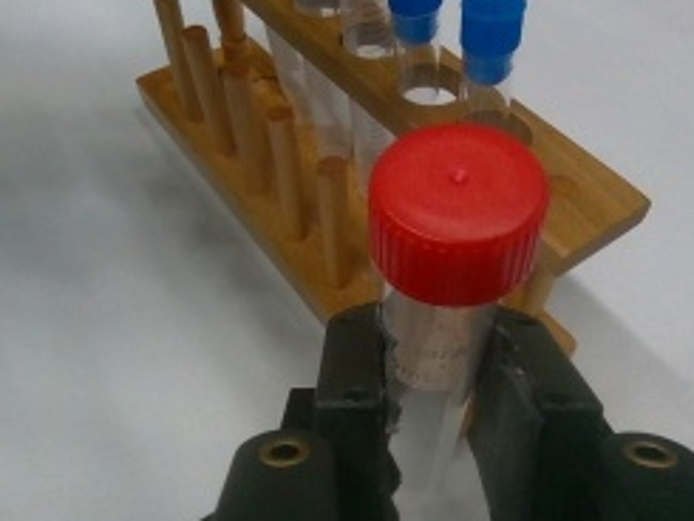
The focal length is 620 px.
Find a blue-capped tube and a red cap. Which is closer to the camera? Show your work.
Blue-capped tube: pixel (482, 63), depth ≈ 16.0 cm
Red cap: pixel (460, 193), depth ≈ 6.8 cm
Depths: 6.8 < 16.0
Answer: red cap
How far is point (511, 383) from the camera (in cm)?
8.1
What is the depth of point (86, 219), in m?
0.275
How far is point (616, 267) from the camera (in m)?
0.264
